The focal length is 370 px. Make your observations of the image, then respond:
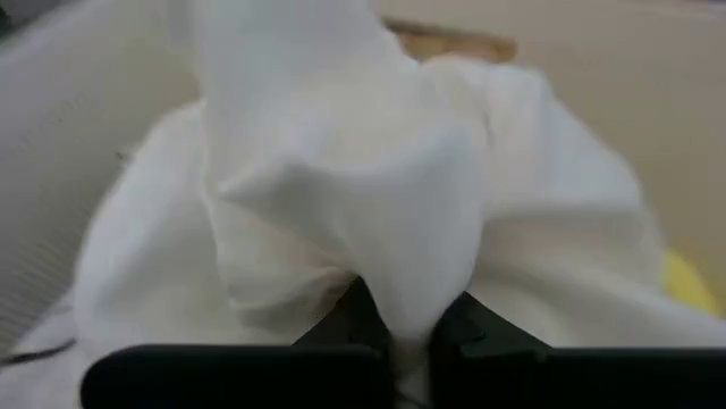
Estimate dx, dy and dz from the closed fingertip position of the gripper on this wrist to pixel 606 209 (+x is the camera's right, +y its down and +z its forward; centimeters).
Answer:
(6.8, -1.9, 0.9)

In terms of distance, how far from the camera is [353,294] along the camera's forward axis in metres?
0.077

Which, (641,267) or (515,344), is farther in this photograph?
(641,267)

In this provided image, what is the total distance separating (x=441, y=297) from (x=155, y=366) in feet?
0.182

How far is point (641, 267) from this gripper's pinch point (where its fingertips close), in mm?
81

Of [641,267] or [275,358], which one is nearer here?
[275,358]

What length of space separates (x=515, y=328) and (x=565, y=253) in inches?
2.73

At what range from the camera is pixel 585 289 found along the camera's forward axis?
11.2 centimetres

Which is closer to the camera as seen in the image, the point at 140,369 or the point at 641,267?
the point at 140,369

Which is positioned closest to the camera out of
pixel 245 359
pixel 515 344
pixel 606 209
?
pixel 245 359

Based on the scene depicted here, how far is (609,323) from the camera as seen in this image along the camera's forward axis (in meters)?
0.111

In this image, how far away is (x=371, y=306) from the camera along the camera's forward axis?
0.235 feet

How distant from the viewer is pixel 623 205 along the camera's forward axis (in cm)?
11.9

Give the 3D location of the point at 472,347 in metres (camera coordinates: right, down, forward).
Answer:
(0.017, 0.022, 0.058)

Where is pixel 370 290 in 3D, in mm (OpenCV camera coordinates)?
(1, 17, 78)

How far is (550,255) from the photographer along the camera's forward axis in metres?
0.120

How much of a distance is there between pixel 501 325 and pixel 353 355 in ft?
0.131

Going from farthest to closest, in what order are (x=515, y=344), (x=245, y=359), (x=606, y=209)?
(x=606, y=209)
(x=515, y=344)
(x=245, y=359)

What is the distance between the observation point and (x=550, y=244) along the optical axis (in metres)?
0.120

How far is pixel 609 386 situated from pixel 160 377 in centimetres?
4.3

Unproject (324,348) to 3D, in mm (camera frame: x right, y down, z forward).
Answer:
(-4, 13, 35)

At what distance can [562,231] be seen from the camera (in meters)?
0.118

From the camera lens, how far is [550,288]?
0.115m

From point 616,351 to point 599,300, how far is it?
90 mm

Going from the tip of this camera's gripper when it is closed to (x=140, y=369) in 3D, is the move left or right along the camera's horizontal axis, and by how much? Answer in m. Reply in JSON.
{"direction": "left", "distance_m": 0.031}
